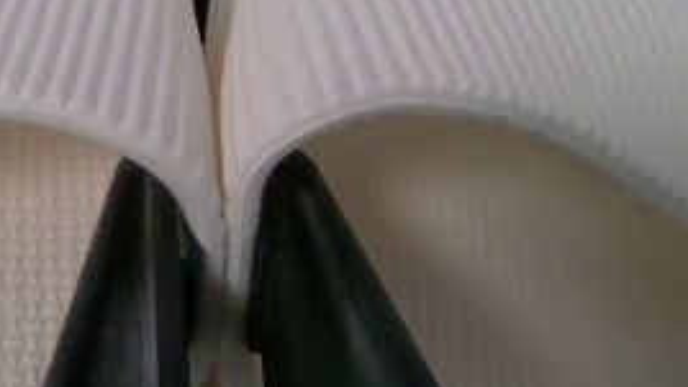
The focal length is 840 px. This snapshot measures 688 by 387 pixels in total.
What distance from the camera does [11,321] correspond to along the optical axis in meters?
0.128

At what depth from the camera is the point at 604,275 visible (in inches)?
5.83

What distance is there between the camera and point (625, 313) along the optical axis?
0.470ft

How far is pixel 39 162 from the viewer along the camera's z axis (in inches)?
5.57

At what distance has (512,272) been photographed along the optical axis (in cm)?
14.4

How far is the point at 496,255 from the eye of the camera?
14.4 centimetres

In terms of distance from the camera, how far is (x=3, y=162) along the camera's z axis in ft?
0.459

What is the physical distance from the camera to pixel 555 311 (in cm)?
14.4

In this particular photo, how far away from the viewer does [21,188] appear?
14.0 centimetres
